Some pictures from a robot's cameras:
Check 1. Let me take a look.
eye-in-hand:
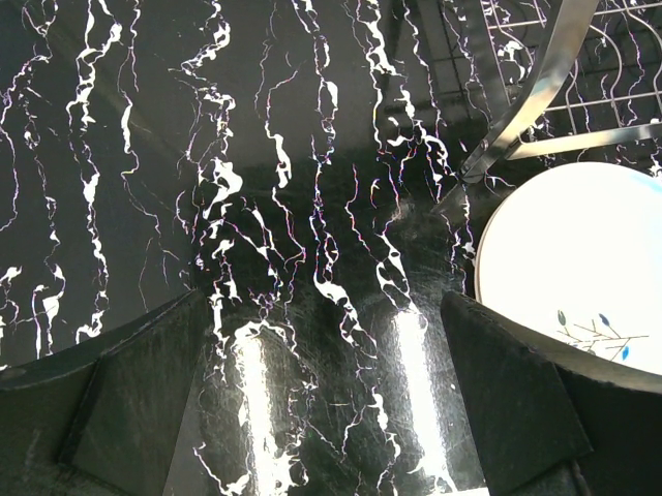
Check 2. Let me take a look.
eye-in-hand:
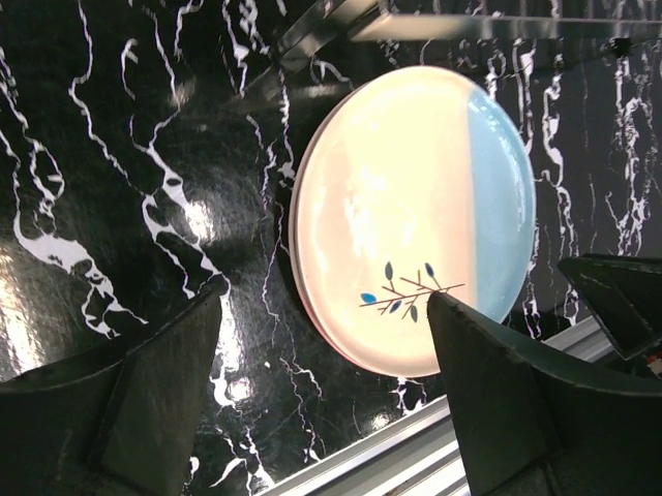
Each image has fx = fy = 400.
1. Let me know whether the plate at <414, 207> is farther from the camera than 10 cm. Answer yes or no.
Yes
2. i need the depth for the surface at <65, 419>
Around 6.3 cm
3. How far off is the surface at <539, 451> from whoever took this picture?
Around 7.6 cm
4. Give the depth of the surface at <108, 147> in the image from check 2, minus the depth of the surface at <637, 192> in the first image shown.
-14.6 cm
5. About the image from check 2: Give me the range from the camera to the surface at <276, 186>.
Around 24.2 cm
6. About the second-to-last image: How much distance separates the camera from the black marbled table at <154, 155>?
Around 37.2 cm
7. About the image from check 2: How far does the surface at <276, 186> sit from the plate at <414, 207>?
Around 9.5 cm
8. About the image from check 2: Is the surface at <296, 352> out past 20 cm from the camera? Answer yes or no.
Yes
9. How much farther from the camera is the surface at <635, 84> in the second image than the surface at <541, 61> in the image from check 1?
20.3 cm
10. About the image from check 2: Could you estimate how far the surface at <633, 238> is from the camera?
Around 44.9 cm
